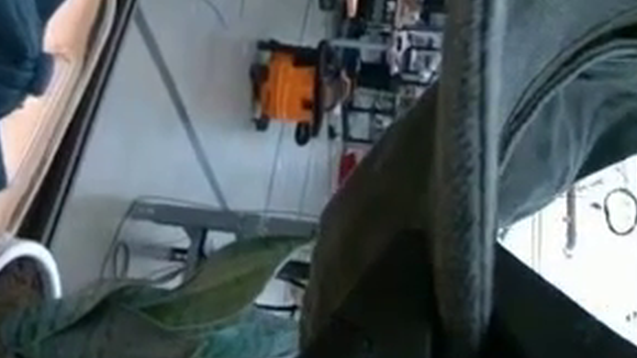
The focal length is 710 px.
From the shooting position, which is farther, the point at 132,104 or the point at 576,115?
the point at 132,104

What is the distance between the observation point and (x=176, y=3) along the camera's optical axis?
9.952 ft

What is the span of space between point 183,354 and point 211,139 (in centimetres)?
352.2

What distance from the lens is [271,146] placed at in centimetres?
505.8

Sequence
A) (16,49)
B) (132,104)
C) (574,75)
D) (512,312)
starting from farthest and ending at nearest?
(132,104) → (16,49) → (574,75) → (512,312)

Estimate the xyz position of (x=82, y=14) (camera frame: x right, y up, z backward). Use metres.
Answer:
(-0.178, 0.125, -0.544)

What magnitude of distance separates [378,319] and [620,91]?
0.335 feet

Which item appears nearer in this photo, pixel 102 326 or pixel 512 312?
pixel 512 312

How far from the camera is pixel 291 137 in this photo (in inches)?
206.19

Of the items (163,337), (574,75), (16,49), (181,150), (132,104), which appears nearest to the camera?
(574,75)

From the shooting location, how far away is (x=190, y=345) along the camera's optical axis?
12.72 inches

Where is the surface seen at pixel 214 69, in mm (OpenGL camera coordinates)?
(-530, 565, -3664)

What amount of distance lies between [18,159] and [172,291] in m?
0.21

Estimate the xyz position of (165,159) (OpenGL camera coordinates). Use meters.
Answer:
(-0.664, 0.089, -3.168)

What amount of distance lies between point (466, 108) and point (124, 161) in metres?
2.78

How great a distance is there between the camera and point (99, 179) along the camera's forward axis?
2.56 metres

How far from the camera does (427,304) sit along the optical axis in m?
0.08

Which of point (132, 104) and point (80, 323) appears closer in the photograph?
point (80, 323)

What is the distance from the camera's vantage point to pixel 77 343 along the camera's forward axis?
13.40 inches

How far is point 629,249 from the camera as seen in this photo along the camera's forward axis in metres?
3.77

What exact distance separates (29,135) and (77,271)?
2116 millimetres

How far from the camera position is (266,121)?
4805mm
